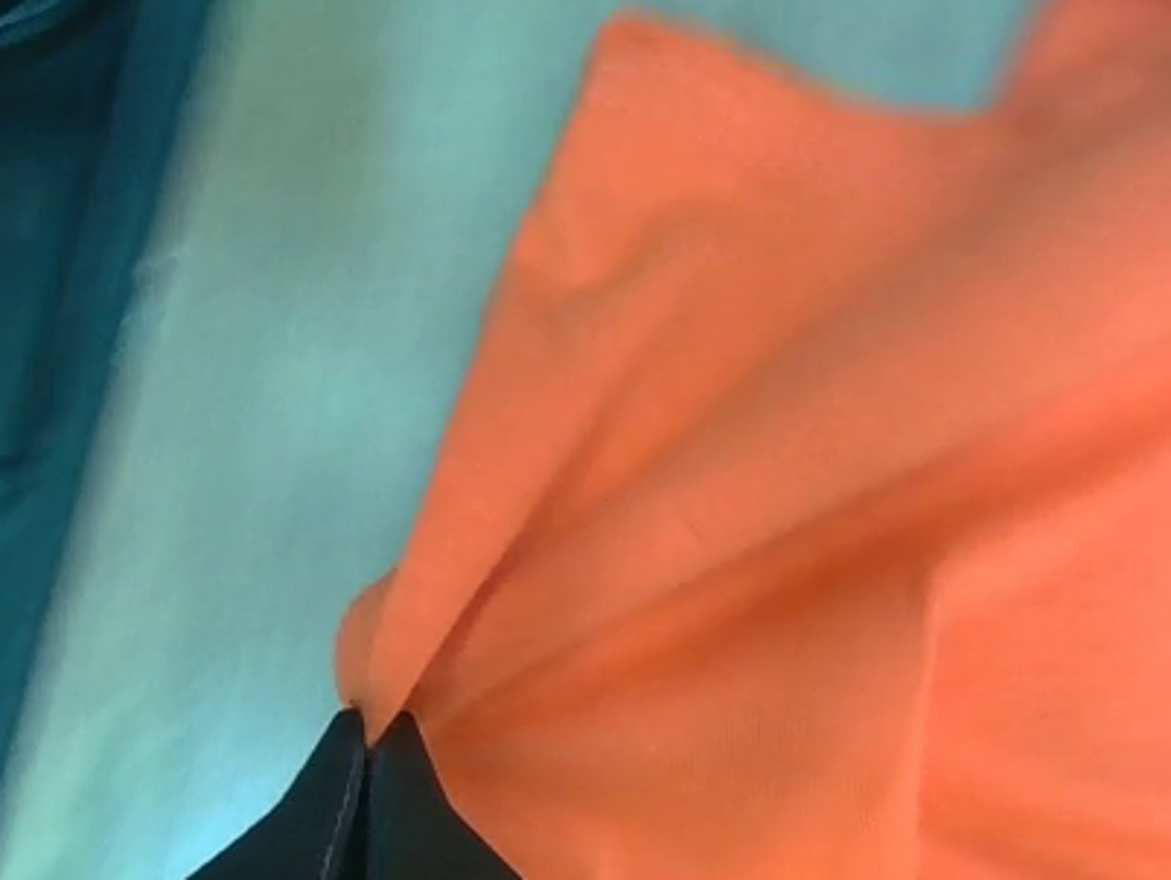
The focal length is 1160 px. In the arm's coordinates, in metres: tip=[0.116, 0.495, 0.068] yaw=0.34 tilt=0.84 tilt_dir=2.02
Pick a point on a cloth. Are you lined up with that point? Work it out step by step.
Cloth: at (866, 569)
Spot straight below the gripper: (406, 709)
Gap right in the picture ≈ 0.069 m
Gap up in the picture ≈ 0.020 m
Picture right, in the arm's axes = (cos(yaw), sin(yaw)) = (cos(0.34), sin(0.34)) = (0.943, 0.333)
Picture up, in the arm's axes = (-sin(yaw), cos(yaw)) = (-0.333, 0.943)
Move = gap right × picture right + gap up × picture up = 0.069 × (0.943, 0.333) + 0.020 × (-0.333, 0.943) = (0.058, 0.042) m
Goal = tip + move = (0.116, 0.495) + (0.058, 0.042) = (0.174, 0.537) m
Distance to move = √(0.058² + 0.042²) = 0.072 m
Lined up (within 0.02 m)? 0.072 ≥ 0.02, so no
